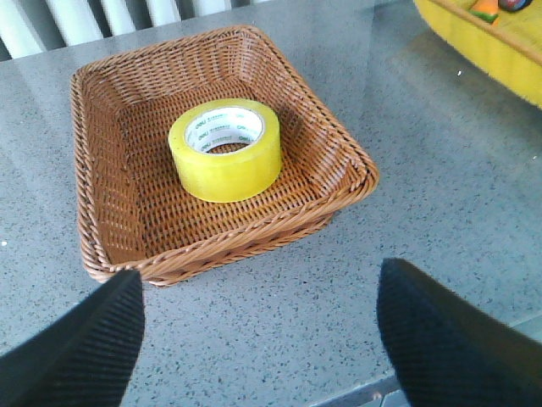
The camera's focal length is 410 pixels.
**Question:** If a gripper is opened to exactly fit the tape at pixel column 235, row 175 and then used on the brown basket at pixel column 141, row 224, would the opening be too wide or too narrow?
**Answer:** Too narrow.

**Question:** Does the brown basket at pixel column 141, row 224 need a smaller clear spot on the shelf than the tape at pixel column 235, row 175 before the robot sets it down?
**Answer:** No.

